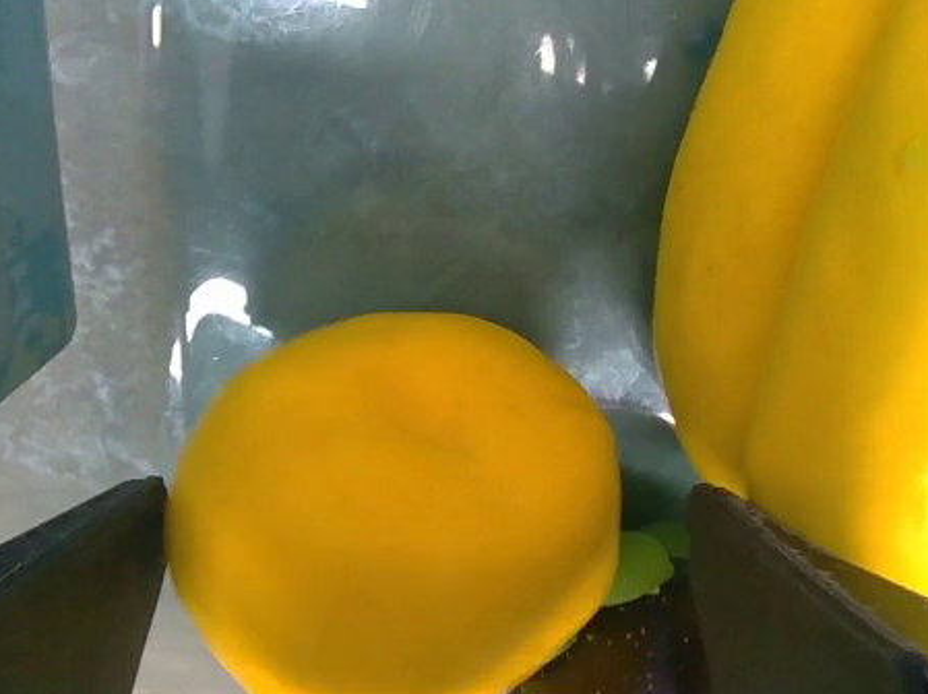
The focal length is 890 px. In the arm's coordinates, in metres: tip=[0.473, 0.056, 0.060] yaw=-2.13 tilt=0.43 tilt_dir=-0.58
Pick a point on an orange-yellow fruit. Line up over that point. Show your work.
Orange-yellow fruit: pixel (393, 523)
Where the gripper would land: (425, 500)
Offset right in the picture ≈ -0.004 m
Offset up in the picture ≈ 0.007 m (measured in the arm's xy plane; from this camera angle, the point appears below the landing spot)
Picture right, in the arm's axes = (cos(yaw), sin(yaw)) = (cos(-2.13), sin(-2.13)) = (-0.531, -0.848)
Picture up, in the arm's axes = (-sin(yaw), cos(yaw)) = (0.848, -0.531)
Move = offset right × picture right + offset up × picture up = -0.004 × (-0.531, -0.848) + 0.007 × (0.848, -0.531) = (0.008, 0.000) m
New position = tip + move = (0.473, 0.056) + (0.008, 0.000) = (0.481, 0.056) m
Length of the move = √(0.008² + 0.000²) = 0.008 m
Lined up to begin with (within 0.02 m)? 0.008 < 0.02, so yes
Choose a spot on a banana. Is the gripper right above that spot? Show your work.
Banana: pixel (906, 162)
Where the gripper would land: (425, 500)
Offset right in the picture ≈ 0.057 m
Offset up in the picture ≈ 0.062 m
Picture right, in the arm's axes = (cos(yaw), sin(yaw)) = (cos(-2.13), sin(-2.13)) = (-0.531, -0.848)
Picture up, in the arm's axes = (-sin(yaw), cos(yaw)) = (0.848, -0.531)
Move = offset right × picture right + offset up × picture up = 0.057 × (-0.531, -0.848) + 0.062 × (0.848, -0.531) = (0.022, -0.081) m
New position = tip + move = (0.473, 0.056) + (0.022, -0.081) = (0.495, -0.025) m
Length of the move = √(0.022² + (-0.081)²) = 0.084 m
Lined up (within 0.02 m)? 0.084 ≥ 0.02, so no
